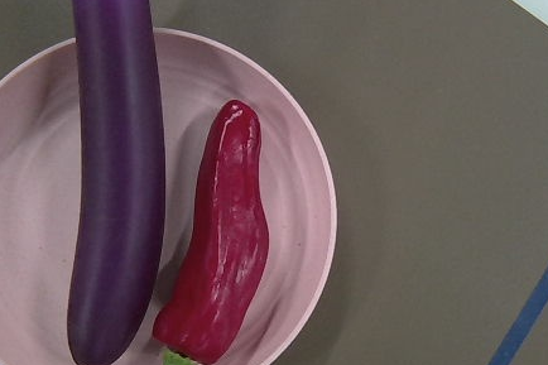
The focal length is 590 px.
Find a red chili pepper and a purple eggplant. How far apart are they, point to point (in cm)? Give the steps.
Red chili pepper: pixel (198, 325), depth ≈ 28.0 cm
Purple eggplant: pixel (120, 238), depth ≈ 27.8 cm
Gap in the image plane ≈ 5.5 cm
Depth gap = 28.0 − 27.8 = 0.2 cm
Total distance = √(gap in the image plane² + depth gap²) = √(5.5² + 0.2²) = 5.5 cm
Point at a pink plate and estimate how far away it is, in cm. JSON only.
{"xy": [8, 206], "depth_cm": 31.2}
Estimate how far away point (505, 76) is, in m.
0.351
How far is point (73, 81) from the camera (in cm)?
31.9
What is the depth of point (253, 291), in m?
0.294
